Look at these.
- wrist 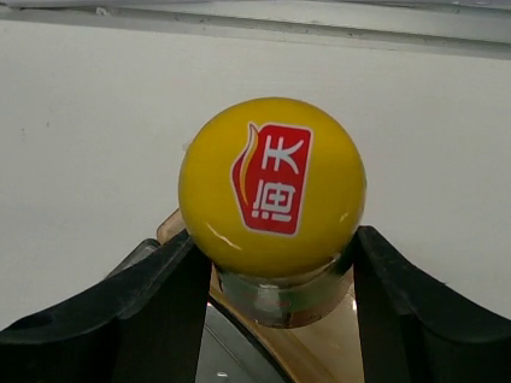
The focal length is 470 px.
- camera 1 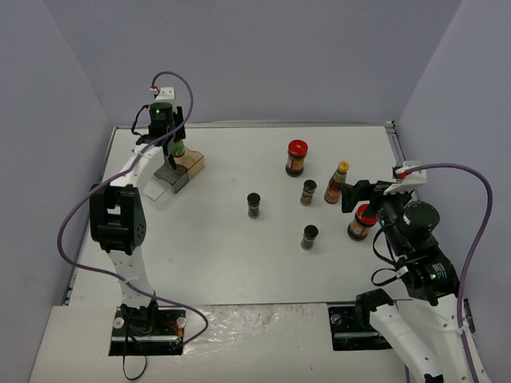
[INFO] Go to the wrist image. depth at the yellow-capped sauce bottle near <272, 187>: 3.1 in
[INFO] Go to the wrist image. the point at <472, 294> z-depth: 11.4 in
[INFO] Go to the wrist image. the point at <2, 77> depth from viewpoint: 14.6 in
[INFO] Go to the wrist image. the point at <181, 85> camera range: 13.8 in
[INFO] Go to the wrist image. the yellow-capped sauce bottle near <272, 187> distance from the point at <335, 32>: 12.2 in
